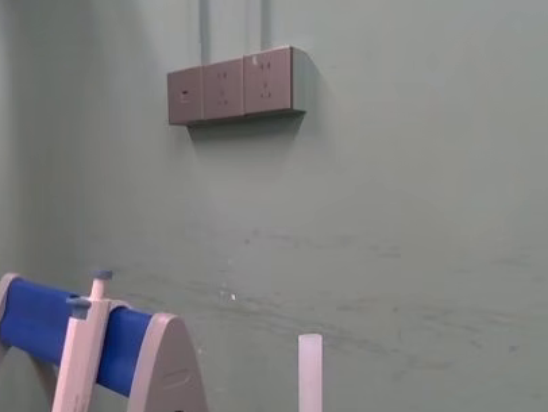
What's the depth to point (292, 316)? Answer in metres.
0.804
Checking: how far is point (19, 110) from point (3, 88)? Answer in metres.
0.100
Find the distance between point (506, 50) and point (374, 345). Answer in metres.
0.399
How far off is point (292, 316) from point (456, 343)? Answer in metres.
0.255
Compute the depth of point (6, 139) in camera coordinates. Answer in metres.
1.360
Need depth of point (456, 343) from the camera. Answer in metres.
0.645
How do point (3, 88) and point (374, 345) compare, which is closer to the camera?
point (374, 345)
Point (506, 50) — depth? Answer in metres.
0.610
